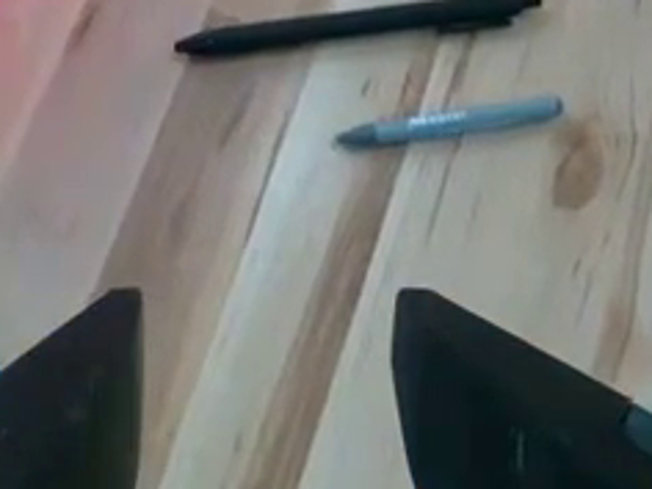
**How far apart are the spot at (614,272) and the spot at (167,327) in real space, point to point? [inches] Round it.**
Around 7 inches.

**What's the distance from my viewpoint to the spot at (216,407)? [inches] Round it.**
Maybe 12 inches.

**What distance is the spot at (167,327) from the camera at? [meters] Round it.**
It's 0.31 meters away.

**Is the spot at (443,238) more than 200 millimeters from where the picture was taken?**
yes

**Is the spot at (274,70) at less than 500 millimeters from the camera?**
yes

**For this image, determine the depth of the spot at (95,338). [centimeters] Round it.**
9 centimeters.

